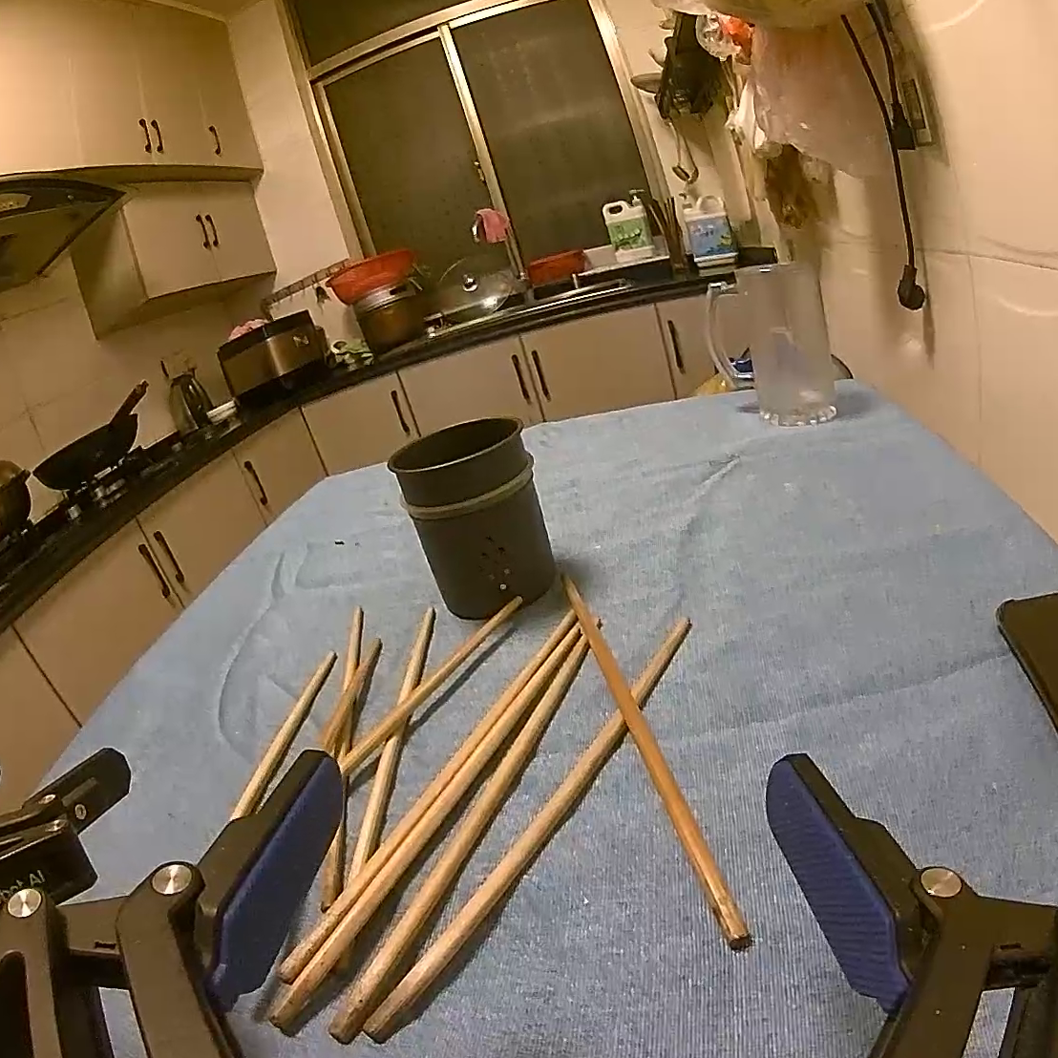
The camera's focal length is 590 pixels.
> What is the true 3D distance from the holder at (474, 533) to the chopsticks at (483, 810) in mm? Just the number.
157
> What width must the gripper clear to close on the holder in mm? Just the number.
72
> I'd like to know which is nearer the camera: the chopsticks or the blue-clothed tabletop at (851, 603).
chopsticks
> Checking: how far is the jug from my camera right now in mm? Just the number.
469
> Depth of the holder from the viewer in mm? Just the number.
321
